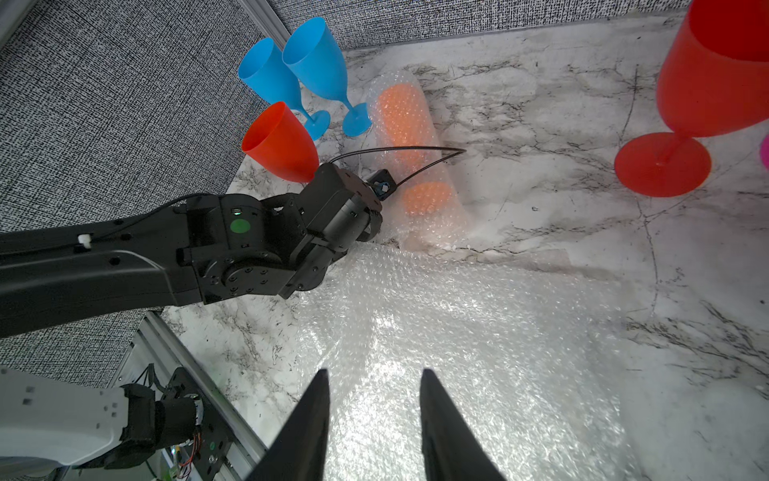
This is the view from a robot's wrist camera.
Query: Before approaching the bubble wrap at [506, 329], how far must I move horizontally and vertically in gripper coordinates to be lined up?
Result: right by 5.8 in, then down by 5.5 in
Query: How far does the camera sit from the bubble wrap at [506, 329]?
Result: about 12.1 in
